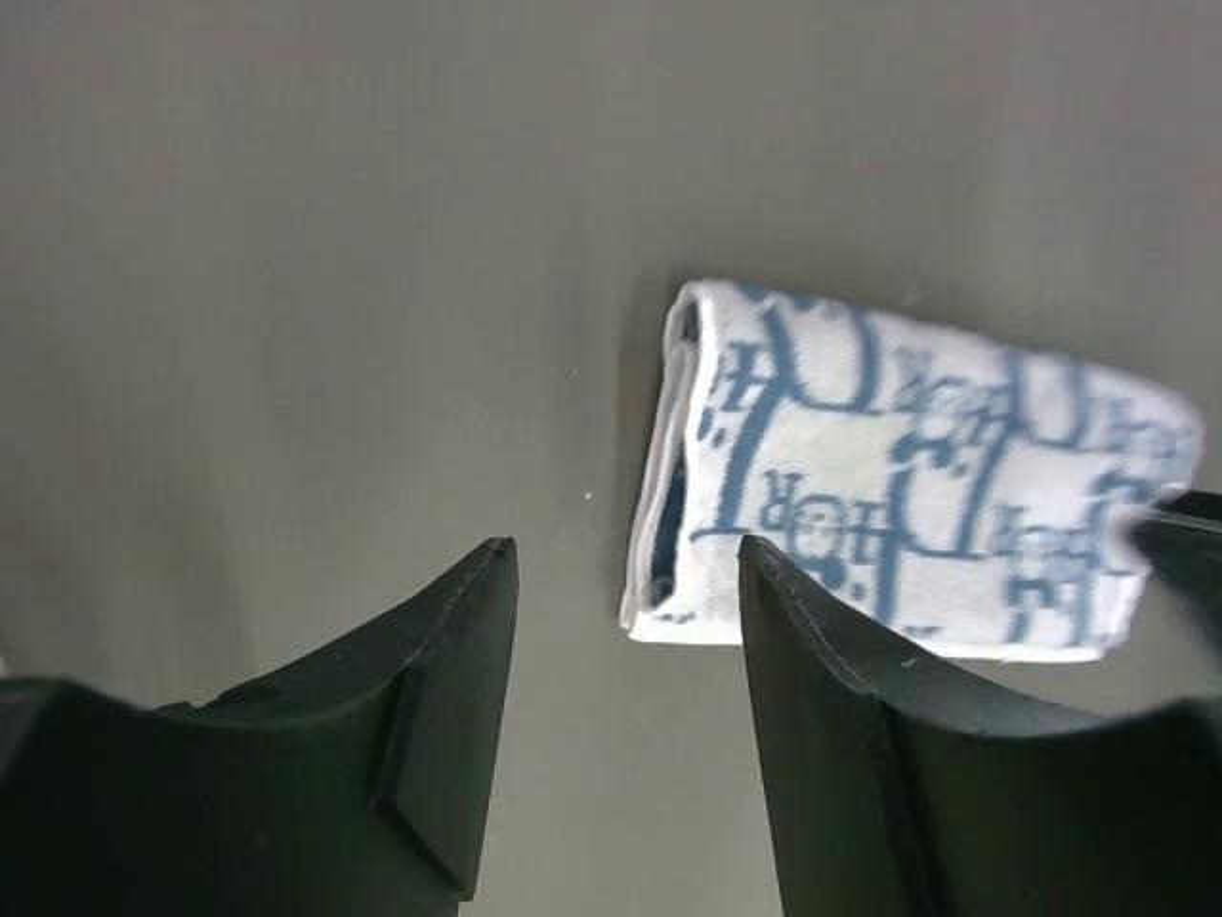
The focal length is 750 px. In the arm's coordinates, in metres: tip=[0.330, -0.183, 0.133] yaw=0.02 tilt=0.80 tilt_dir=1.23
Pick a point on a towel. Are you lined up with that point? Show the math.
Towel: pixel (957, 478)
Going straight down, the gripper lands at: (510, 471)
Gap right in the picture ≈ 0.176 m
Gap up in the picture ≈ -0.010 m
Picture right, in the arm's axes = (cos(yaw), sin(yaw)) = (cos(0.02), sin(0.02)) = (1.000, 0.020)
Picture up, in the arm's axes = (-sin(yaw), cos(yaw)) = (-0.020, 1.000)
Move = gap right × picture right + gap up × picture up = 0.176 × (1.000, 0.020) + (-0.010) × (-0.020, 1.000) = (0.176, -0.006) m
Goal = tip + move = (0.330, -0.183) + (0.176, -0.006) = (0.506, -0.189) m
Distance to move = √(0.176² + (-0.006)²) = 0.176 m
Lined up (within 0.02 m)? 0.176 ≥ 0.02, so no
